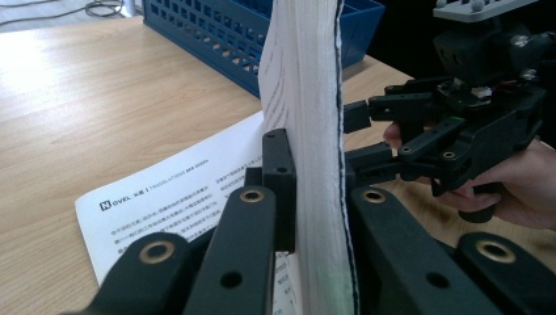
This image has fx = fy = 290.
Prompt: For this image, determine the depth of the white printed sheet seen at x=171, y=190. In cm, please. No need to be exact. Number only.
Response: 22

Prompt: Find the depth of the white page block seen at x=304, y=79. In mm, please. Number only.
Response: 74

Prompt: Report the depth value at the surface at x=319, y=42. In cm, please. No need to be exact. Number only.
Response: 7

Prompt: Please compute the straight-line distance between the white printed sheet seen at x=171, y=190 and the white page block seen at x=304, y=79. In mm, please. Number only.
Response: 177

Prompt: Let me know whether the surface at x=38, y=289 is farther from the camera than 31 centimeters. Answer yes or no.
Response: no

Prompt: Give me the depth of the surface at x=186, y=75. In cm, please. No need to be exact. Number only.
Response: 35

